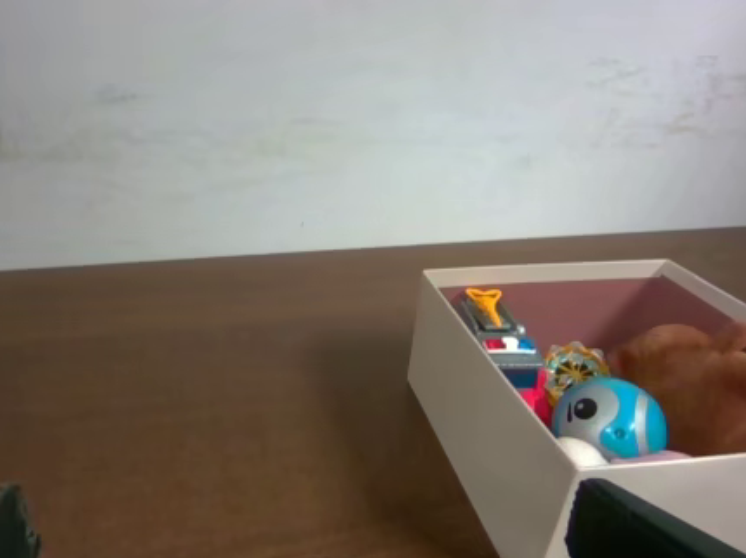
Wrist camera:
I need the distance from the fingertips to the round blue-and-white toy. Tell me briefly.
About 258 millimetres from the round blue-and-white toy.
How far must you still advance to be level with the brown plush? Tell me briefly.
Around 176 millimetres forward.
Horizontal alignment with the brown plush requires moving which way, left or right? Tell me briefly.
Should be right.
